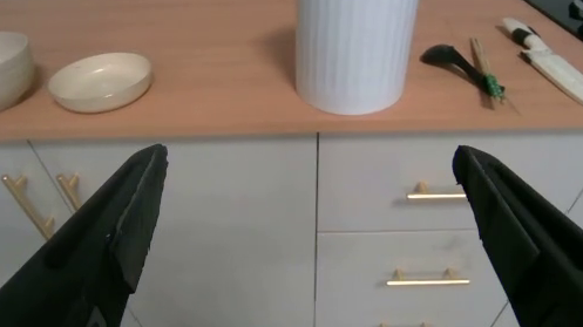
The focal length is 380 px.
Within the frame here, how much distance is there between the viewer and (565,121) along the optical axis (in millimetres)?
463

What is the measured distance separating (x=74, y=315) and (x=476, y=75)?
0.539 metres

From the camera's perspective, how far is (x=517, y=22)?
62.9 cm

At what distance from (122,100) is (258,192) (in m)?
0.220

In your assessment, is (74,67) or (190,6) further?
(190,6)

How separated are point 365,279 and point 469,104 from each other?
0.384 m

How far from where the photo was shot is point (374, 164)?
52.1 cm

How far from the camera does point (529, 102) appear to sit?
0.483 m

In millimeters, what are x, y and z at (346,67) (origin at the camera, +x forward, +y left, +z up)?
(420, -60, 105)

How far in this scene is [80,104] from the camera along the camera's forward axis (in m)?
0.460

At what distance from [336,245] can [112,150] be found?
374 mm

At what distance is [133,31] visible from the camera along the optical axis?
0.685 m

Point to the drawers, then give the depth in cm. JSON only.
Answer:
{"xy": [439, 236], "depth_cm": 63.1}

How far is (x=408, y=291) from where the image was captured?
29.34 inches

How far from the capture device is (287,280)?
2.366 ft

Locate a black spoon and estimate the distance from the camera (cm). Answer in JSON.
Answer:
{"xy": [445, 56], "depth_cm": 54.2}

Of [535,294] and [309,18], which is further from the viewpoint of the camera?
[309,18]

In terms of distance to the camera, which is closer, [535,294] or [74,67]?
[535,294]

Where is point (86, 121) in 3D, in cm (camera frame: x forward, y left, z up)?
(46.3, 25.0, 5.2)
